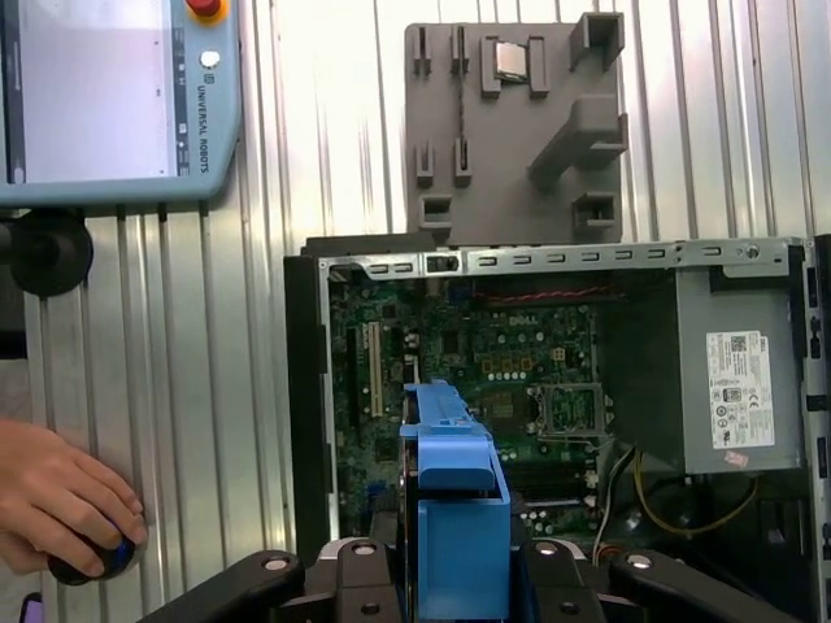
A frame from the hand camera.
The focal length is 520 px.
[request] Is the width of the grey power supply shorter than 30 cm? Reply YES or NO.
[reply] YES.
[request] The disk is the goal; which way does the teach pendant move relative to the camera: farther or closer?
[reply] closer
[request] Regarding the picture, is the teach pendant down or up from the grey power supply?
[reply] up
